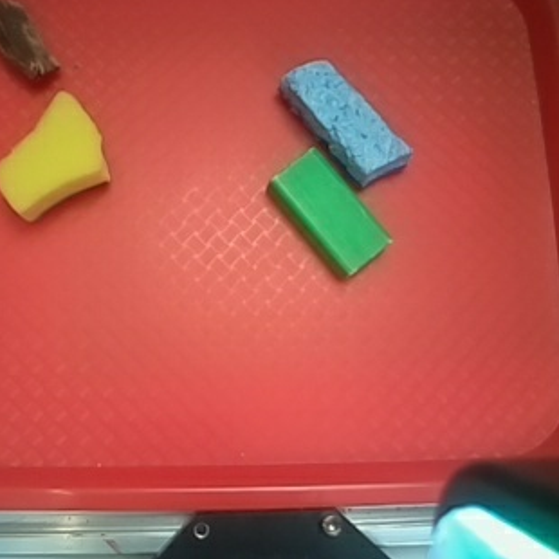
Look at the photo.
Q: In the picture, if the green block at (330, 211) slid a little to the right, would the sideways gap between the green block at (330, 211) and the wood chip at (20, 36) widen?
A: yes
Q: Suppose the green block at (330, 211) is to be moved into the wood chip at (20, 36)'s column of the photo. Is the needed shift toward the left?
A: yes
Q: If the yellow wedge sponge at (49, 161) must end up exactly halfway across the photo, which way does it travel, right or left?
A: right
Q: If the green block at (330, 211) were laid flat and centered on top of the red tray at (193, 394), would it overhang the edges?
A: no
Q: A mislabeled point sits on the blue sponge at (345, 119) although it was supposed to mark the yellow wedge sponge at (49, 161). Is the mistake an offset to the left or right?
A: right
